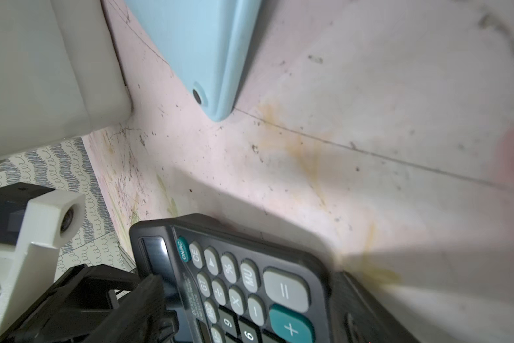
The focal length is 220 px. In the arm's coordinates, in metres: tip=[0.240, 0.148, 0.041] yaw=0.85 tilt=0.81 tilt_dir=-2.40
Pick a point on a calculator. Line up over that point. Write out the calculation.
Calculator: pixel (255, 303)
Spot straight below the gripper: (273, 262)
Error right in the picture ≈ -0.006 m
Error up in the picture ≈ -0.028 m
Picture right, in the arm's axes = (cos(yaw), sin(yaw)) = (cos(0.85), sin(0.85)) = (0.660, 0.751)
Picture up, in the arm's axes = (-sin(yaw), cos(yaw)) = (-0.751, 0.660)
Move = error right * picture right + error up * picture up = -0.006 * (0.660, 0.751) + (-0.028) * (-0.751, 0.660) = (0.017, -0.023) m
New position = tip + move = (0.240, 0.148) + (0.017, -0.023) = (0.257, 0.125) m
Length of the move = sqrt(0.017^2 + (-0.023)^2) = 0.029 m
Lined up before the move (within 0.02 m)? 0.029 >= 0.02, so no
